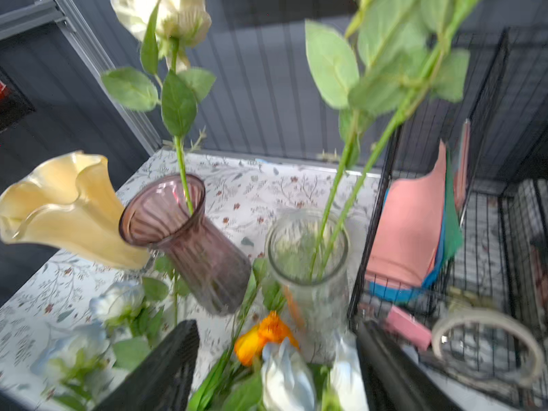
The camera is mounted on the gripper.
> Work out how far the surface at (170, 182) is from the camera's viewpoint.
11.0 in
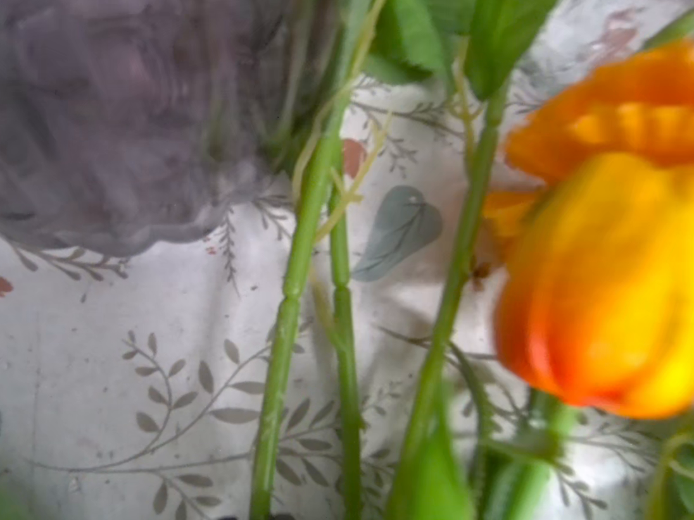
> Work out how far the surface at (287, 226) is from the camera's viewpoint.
4.8 in
